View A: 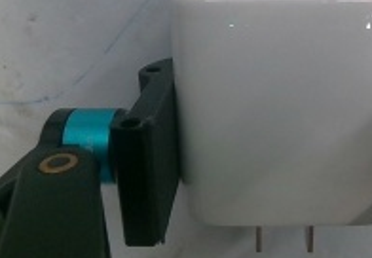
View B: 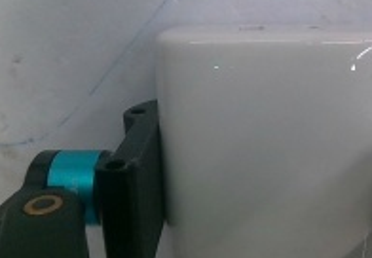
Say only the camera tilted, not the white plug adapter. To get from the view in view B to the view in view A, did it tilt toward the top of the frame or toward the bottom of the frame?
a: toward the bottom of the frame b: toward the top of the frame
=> a
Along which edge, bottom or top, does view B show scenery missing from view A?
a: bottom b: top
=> b
